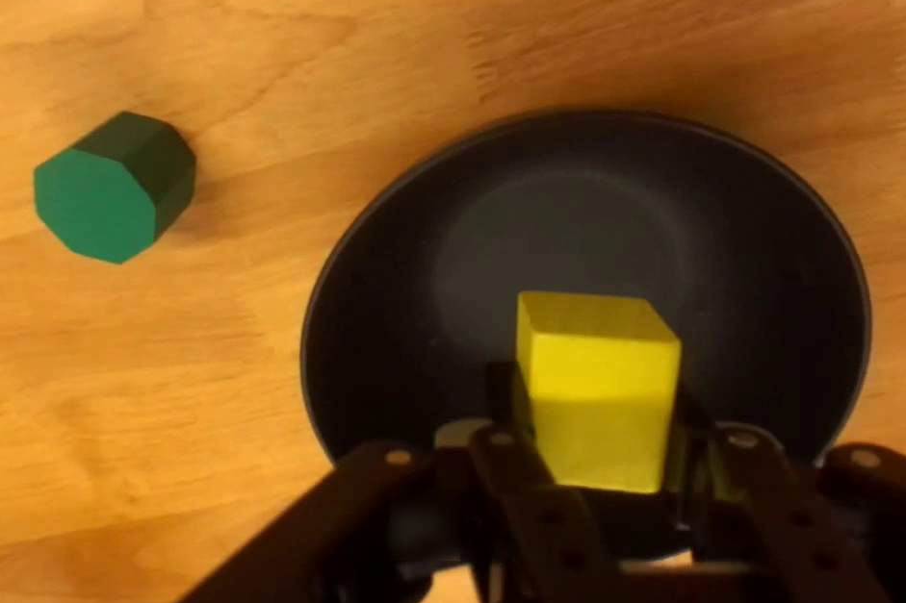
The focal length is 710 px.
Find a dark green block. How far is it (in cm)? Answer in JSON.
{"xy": [114, 185], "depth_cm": 21.9}
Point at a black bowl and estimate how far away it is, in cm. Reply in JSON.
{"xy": [627, 204], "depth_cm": 25.3}
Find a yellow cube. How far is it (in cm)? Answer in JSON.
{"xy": [597, 340], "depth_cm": 14.1}
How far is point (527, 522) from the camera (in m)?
0.095
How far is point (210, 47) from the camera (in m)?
0.233
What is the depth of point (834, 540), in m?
0.093
